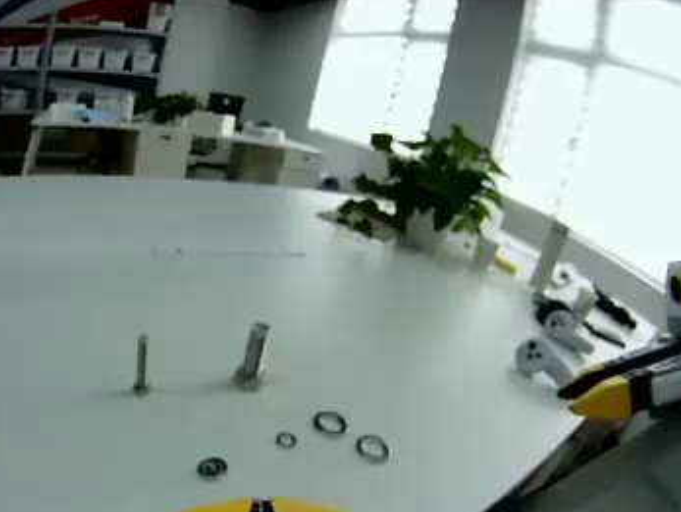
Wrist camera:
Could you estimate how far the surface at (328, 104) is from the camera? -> 170.1 inches.
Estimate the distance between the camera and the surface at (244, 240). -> About 32.3 inches from the camera.
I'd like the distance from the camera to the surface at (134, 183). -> 40.8 inches or so.
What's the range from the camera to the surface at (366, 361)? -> About 20.3 inches.
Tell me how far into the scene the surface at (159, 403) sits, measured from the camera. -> 13.2 inches, roughly.
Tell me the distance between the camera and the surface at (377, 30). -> 147.4 inches from the camera.
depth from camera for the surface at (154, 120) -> It's about 125.4 inches away.
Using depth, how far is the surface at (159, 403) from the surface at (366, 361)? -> It's about 10.5 inches.
